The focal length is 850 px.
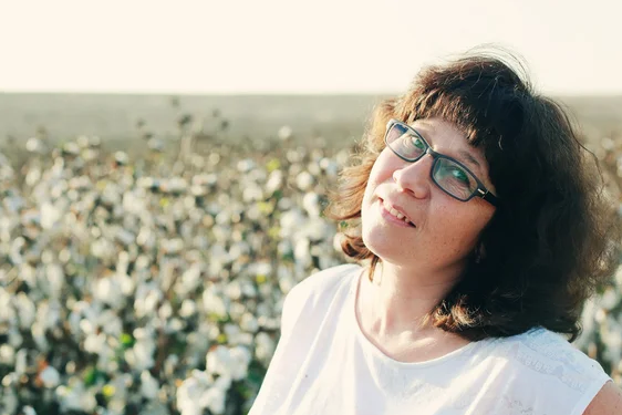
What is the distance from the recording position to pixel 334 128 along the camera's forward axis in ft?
47.2

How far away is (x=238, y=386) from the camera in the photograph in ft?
8.99

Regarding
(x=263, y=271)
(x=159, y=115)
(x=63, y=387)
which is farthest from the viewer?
(x=159, y=115)

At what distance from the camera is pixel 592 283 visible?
1643 millimetres

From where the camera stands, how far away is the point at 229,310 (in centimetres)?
330

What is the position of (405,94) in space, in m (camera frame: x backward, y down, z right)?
(-1.65, -0.22, 0.18)

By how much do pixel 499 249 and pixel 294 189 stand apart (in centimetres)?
272

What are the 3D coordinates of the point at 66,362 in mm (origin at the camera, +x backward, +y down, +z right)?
(-3273, 601, -946)

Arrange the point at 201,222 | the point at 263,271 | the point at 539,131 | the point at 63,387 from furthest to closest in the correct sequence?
the point at 201,222
the point at 263,271
the point at 63,387
the point at 539,131

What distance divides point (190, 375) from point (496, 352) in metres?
1.71

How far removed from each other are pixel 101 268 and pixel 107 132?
8.05m

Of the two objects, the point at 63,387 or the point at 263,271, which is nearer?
the point at 63,387

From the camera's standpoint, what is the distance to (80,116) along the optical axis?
12.3 m

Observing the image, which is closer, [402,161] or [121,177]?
[402,161]

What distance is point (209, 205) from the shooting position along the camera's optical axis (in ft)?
13.0

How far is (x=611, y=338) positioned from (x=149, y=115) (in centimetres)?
1049

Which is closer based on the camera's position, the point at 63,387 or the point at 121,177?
the point at 63,387

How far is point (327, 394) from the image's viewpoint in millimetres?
1558

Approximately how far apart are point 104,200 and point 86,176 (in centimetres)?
28

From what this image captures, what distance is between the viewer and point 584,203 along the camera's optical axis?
1554 millimetres

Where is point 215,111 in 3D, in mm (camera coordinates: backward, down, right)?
(-4534, -516, -513)

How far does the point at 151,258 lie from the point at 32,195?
3.54 feet

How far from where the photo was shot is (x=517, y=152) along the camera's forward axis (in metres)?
1.47
